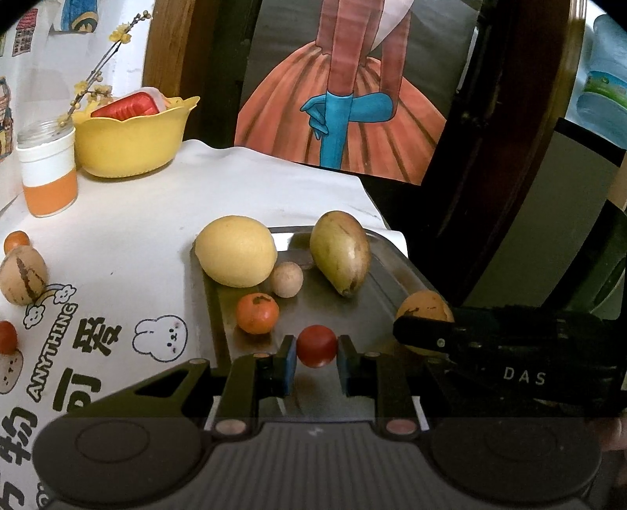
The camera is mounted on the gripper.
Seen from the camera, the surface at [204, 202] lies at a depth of 32 cm.
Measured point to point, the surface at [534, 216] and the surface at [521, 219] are 4 cm apart.
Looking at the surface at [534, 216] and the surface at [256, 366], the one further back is the surface at [534, 216].
